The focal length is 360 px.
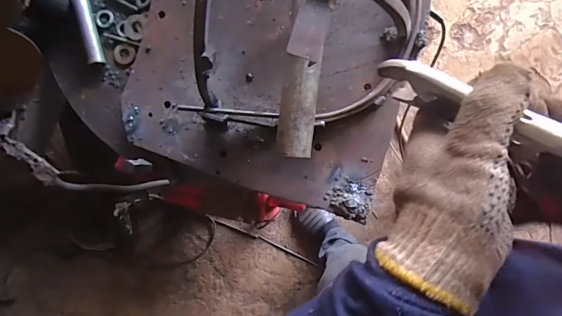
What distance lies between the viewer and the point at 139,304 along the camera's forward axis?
117.9 cm

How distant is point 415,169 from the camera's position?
22.3cm

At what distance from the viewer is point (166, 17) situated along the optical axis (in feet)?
1.27

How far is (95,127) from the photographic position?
0.41m

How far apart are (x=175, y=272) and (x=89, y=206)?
0.35 meters

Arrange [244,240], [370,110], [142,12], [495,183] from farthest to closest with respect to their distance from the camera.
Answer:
[244,240] → [142,12] → [370,110] → [495,183]

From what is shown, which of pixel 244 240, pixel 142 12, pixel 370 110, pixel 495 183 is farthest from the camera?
pixel 244 240

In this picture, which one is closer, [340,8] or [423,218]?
[423,218]

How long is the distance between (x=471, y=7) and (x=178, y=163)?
121.3 cm

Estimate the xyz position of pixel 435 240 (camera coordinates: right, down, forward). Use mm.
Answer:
(86, 46, 203)

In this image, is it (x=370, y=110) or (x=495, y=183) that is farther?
(x=370, y=110)

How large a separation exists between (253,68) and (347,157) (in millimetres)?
133

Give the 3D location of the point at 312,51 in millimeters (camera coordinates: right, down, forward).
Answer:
(24, -81, 276)

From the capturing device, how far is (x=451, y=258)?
0.20m

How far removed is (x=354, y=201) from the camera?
13.95 inches

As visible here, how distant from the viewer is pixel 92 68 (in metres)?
0.41

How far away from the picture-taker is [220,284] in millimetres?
1187

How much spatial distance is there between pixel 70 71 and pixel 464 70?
3.808ft

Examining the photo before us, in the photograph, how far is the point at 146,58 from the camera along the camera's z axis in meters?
0.39

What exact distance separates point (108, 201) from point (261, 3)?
100.8 centimetres

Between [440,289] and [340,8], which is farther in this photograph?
[340,8]

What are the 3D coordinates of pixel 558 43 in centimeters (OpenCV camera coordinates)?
(90.3, -37.2, 117.9)

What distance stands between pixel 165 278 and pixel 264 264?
1.093 ft
